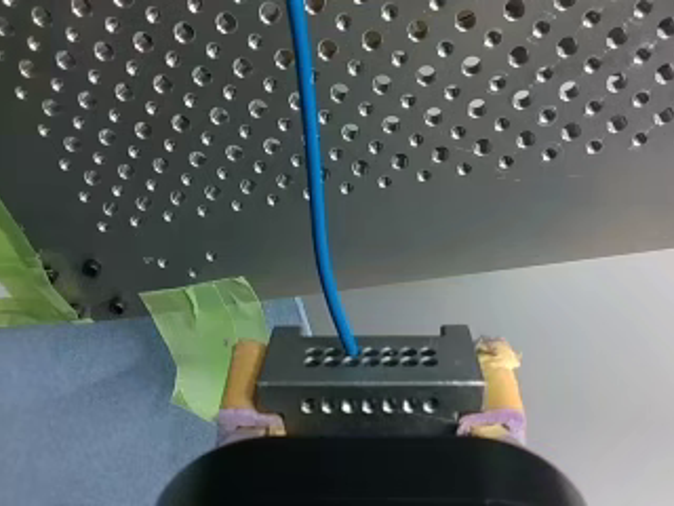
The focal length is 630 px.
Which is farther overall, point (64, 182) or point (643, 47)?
point (64, 182)

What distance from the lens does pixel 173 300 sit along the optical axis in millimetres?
385

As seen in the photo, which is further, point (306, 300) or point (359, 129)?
point (306, 300)

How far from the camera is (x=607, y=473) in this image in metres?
0.45

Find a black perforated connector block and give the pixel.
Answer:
[359, 380]

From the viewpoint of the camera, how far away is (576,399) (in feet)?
1.34

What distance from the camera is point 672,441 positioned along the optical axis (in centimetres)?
42.3

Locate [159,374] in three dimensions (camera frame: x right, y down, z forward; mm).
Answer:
(-126, 86, 453)

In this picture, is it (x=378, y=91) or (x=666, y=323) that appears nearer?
(x=378, y=91)

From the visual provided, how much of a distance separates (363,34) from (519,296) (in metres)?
0.17

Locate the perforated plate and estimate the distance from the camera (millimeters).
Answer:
(571, 138), 293 millimeters

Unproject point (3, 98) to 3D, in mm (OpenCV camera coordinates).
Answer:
(-159, -74, 313)

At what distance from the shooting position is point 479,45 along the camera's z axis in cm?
27.1

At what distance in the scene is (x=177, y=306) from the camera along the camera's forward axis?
0.39 meters

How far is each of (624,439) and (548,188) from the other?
220 millimetres

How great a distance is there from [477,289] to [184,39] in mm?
202

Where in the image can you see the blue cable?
(312, 171)

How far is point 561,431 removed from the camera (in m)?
0.43

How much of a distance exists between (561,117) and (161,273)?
233mm

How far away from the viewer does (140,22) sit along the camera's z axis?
28.3 cm
